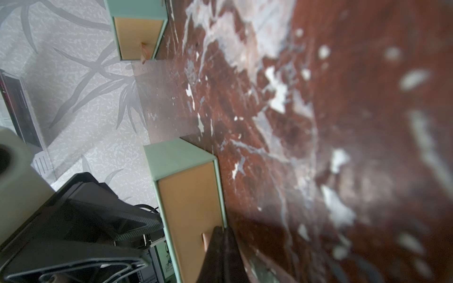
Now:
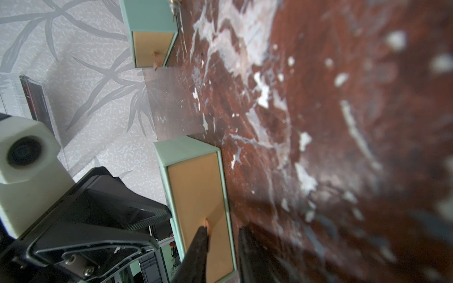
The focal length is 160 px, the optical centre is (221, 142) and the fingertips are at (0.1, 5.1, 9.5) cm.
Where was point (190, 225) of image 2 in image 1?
[184, 241]
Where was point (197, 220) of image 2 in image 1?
[193, 235]
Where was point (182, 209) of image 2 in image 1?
[174, 225]
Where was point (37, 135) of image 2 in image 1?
[5, 143]
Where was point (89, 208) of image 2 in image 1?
[70, 220]
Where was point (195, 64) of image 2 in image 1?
[188, 57]
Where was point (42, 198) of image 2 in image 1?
[12, 212]
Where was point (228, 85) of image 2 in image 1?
[229, 82]
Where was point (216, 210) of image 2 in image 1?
[213, 223]
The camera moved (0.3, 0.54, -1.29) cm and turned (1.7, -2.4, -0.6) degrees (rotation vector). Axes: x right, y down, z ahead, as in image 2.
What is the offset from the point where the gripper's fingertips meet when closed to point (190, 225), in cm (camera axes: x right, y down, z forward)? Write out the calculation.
Same point in image 1: (184, 241)
Lens distortion: small
Corrected for the turn = (184, 241) rotated by (-1.7, 2.4, 0.6) degrees = (189, 246)
Disparity in y = 246 − 225 = 21 px
Pixels from centre = 246 − 142 = 104 px
Depth = (focal length × move down − pixels from centre × move ahead) / disparity = (160 × 0.54 − 104 × (-1.29)) / 21 = (86.4 − (-134.16)) / 21 = 220.56 / 21 = 10.5 cm
Right of the camera ≈ -2.0 cm
Down from the camera ≈ 5.1 cm
Offset = (right, down, depth) − fingertips = (-2.0, 5.1, 10.5) − (0.1, 5.1, 9.5) = (-2.1, 0.0, 1.0) cm
Is that point where the fingertips would close? maybe
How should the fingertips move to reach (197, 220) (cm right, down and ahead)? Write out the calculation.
Same point in image 1: (193, 235)
Lens distortion: small
Corrected for the turn = (193, 235) rotated by (-1.7, 2.4, 0.6) degrees = (198, 241)
Disparity in y = 241 − 220 = 21 px
Pixels from centre = 241 − 142 = 99 px
Depth = (focal length × move down − pixels from centre × move ahead) / disparity = (160 × 0.54 − 99 × (-1.29)) / 21 = (86.4 − (-127.71)) / 21 = 214.11 / 21 = 10.2 cm
Right of the camera ≈ -1.5 cm
Down from the camera ≈ 4.7 cm
Offset = (right, down, depth) − fingertips = (-1.5, 4.7, 10.2) − (0.1, 5.1, 9.5) = (-1.6, -0.4, 0.7) cm
Is that point where the fingertips would close? maybe
